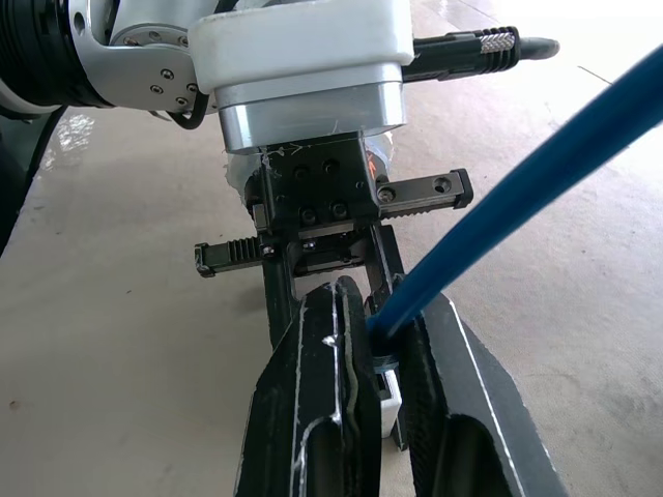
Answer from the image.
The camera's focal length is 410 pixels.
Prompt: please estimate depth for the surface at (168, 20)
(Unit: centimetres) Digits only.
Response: 15.7

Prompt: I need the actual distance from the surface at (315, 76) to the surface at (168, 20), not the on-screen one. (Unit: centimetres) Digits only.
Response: 10.3

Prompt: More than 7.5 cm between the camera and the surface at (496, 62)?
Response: yes

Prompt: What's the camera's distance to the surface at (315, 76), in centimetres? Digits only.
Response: 8.9

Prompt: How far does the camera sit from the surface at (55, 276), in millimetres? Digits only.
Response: 214

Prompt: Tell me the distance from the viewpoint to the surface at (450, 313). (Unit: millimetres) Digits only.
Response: 72

